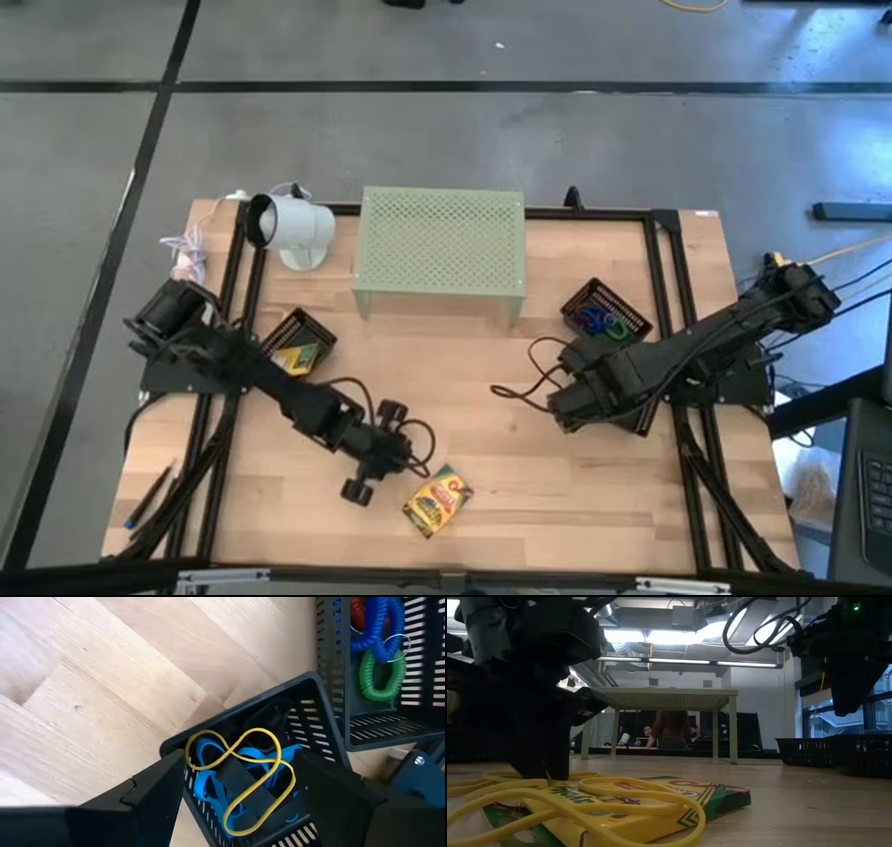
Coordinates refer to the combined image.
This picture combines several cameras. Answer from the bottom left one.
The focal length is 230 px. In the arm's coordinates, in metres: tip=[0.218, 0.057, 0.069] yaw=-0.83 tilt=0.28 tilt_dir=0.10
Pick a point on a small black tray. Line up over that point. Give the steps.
Small black tray: at (316, 691)
Where the gripper would land: (223, 736)
Offset right in the image ≈ 0.059 m
Offset up in the image ≈ 0.032 m
Image right, in the arm's axes = (cos(yaw), sin(yaw)) = (cos(-0.83), sin(-0.83)) = (0.675, -0.738)
Image up, in the arm's axes = (-sin(yaw), cos(yaw)) = (0.738, 0.675)
Move = offset right × image right + offset up × image up = 0.059 × (0.675, -0.738) + 0.032 × (0.738, 0.675) = (0.063, -0.022) m
New position = tip + move = (0.218, 0.057) + (0.063, -0.022) = (0.281, 0.035) m
Length of the move = √(0.063² + (-0.022)²) = 0.067 m
Lined up to begin with (within 0.02 m)? 0.067 ≥ 0.02, so no
